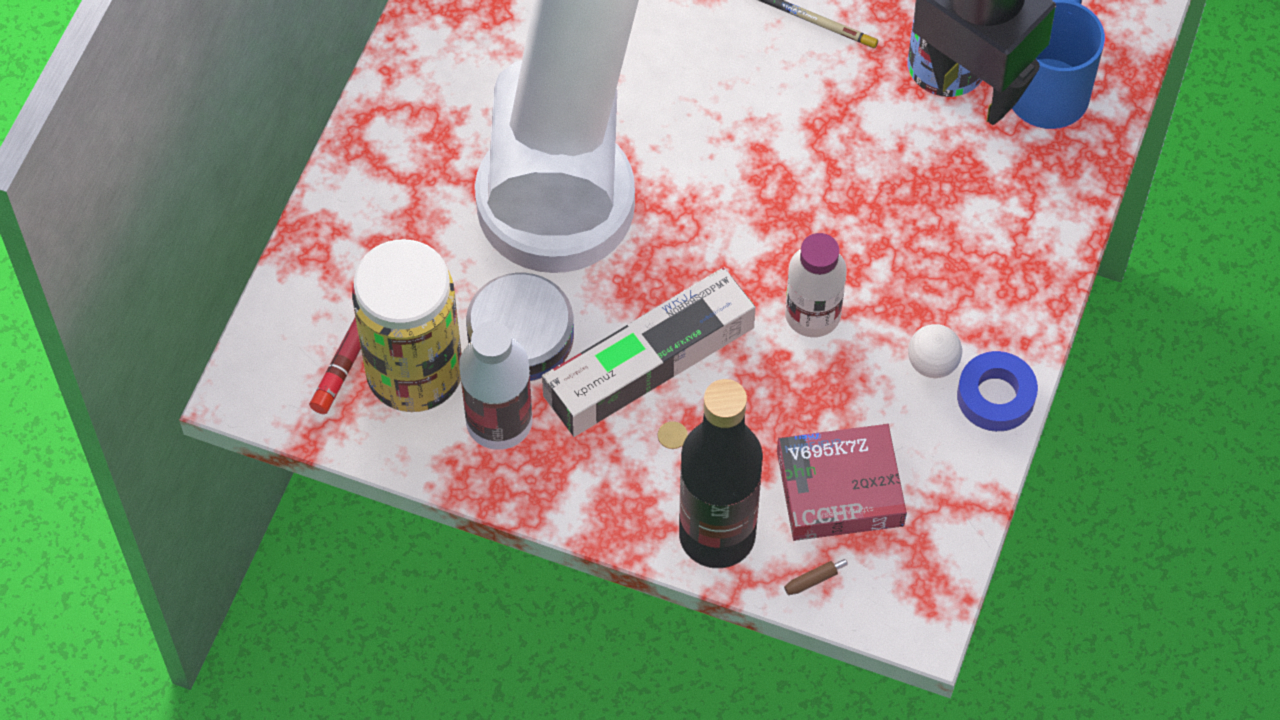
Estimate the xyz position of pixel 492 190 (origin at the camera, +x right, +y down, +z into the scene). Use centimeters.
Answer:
(-11.5, -13.2, 228.4)

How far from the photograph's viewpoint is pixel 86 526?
2.970 metres

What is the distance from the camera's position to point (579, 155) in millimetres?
2272

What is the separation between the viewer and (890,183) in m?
2.419

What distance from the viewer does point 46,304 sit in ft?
7.187

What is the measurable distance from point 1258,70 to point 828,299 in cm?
110.1

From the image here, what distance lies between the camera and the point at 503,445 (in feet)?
7.545

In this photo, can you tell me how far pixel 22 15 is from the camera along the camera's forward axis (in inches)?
128.26

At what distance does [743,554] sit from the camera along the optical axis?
7.390ft

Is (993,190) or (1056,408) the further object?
(1056,408)

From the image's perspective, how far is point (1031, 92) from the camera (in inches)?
94.76

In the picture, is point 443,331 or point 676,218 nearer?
point 443,331

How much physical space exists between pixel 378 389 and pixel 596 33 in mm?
361

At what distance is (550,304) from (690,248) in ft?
0.450

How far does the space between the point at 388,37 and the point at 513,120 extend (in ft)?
0.834

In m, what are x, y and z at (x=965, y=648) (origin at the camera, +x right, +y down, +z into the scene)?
(0.247, 0.219, 2.229)
